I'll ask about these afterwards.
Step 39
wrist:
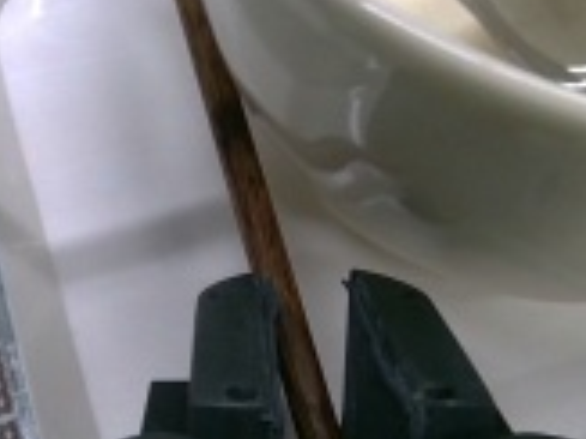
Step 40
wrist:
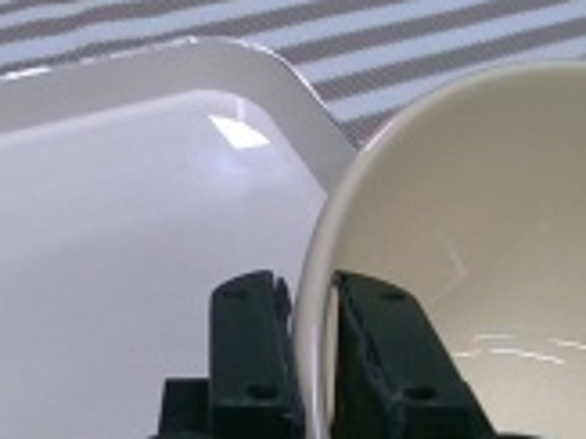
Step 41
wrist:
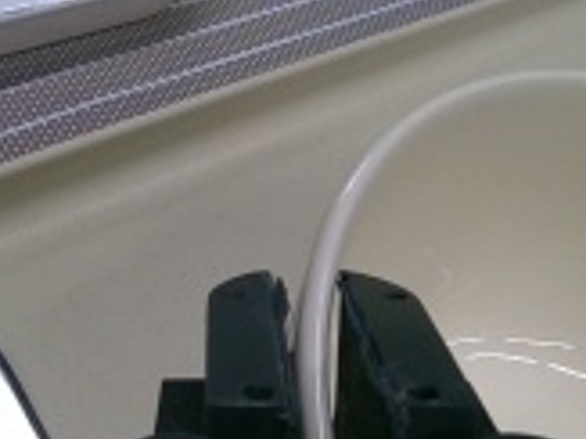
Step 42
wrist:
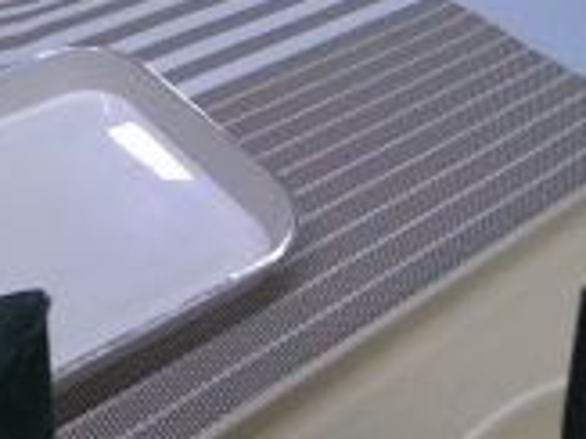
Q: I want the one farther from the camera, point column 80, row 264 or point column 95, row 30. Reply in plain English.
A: That would be point column 95, row 30.
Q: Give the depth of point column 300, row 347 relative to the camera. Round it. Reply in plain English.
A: It's roughly 27 centimetres from the lens.
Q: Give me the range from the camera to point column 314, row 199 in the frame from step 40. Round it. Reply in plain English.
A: Looks like 25 centimetres.
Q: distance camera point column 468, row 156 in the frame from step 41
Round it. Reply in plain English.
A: Estimated at 15 centimetres.
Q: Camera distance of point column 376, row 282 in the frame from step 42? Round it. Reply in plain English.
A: Roughly 28 centimetres.
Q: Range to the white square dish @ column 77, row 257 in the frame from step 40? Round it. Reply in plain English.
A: That's 22 centimetres.
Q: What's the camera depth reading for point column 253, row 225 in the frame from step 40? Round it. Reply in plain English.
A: About 24 centimetres.
